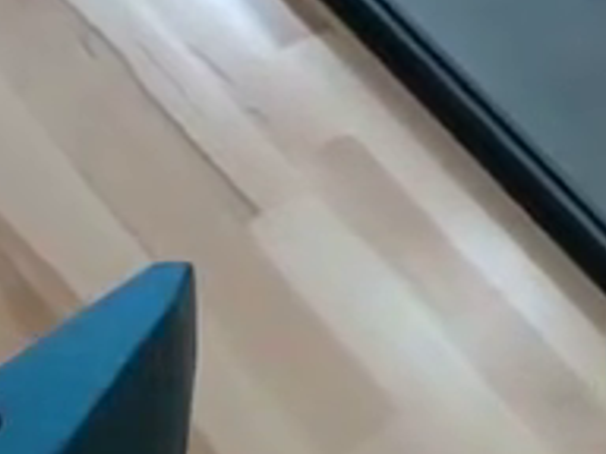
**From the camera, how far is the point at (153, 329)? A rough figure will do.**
3 inches

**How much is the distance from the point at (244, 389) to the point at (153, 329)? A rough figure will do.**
12 inches

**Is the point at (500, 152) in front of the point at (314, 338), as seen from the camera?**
No

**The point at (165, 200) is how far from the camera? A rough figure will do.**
16 inches

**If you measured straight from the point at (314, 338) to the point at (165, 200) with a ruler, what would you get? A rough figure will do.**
3 inches

